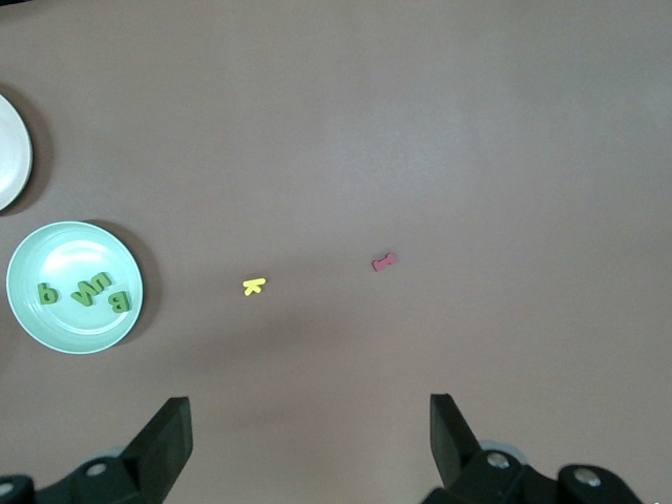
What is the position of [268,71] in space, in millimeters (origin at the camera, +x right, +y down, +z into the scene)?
(-100, -259, 576)

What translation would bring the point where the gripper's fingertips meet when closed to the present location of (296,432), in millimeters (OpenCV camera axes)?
(-56, 225, 481)

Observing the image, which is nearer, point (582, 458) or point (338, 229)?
point (338, 229)

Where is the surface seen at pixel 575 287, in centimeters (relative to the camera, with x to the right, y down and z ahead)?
(36.3, 5.1, 61.7)

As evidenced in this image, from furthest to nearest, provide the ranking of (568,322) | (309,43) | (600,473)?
(568,322) → (309,43) → (600,473)

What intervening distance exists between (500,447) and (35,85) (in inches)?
35.07

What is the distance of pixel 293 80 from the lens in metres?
0.58

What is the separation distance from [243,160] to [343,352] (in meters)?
0.33

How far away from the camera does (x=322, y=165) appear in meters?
0.59

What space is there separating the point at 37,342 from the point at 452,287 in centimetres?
64.4

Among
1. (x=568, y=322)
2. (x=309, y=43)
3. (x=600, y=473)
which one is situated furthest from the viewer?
(x=568, y=322)

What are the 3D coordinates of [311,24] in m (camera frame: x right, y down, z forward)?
(-0.038, -0.322, 0.568)

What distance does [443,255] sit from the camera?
610 mm

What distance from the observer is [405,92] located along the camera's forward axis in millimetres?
580

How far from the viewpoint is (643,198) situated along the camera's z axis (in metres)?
0.60

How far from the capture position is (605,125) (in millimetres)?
587

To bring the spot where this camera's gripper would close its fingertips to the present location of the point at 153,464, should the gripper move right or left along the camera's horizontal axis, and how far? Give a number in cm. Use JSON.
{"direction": "left", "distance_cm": 4.4}

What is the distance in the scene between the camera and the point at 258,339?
625mm

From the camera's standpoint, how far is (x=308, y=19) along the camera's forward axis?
567 millimetres

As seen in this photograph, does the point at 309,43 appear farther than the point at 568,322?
No

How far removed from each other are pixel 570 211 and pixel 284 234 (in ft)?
1.41

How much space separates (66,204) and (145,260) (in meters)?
0.14

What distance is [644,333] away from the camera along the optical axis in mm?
627

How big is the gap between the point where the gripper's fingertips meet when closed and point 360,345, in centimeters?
47.3

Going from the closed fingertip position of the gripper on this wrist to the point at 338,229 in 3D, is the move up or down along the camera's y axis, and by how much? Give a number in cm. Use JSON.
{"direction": "up", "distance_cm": 9.6}

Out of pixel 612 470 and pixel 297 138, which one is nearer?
pixel 297 138

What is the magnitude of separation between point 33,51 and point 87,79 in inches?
3.22
